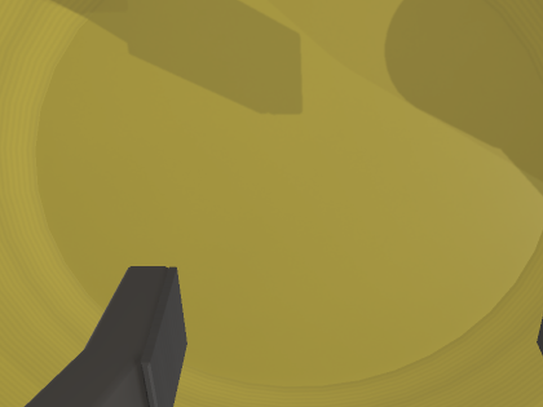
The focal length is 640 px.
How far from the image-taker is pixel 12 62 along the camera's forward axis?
5.49 inches

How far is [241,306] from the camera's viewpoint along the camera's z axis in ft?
0.573

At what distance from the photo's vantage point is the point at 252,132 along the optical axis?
148 millimetres

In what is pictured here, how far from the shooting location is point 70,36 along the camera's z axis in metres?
0.139

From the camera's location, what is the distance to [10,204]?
159 mm

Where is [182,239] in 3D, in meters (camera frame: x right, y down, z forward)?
(-0.023, 0.009, 0.164)

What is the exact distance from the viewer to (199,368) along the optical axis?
187 mm

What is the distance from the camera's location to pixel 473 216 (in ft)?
0.514

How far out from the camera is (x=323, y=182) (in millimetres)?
154

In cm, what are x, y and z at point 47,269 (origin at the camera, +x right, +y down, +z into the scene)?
(-5.8, 1.7, 16.9)

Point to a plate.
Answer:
[295, 154]
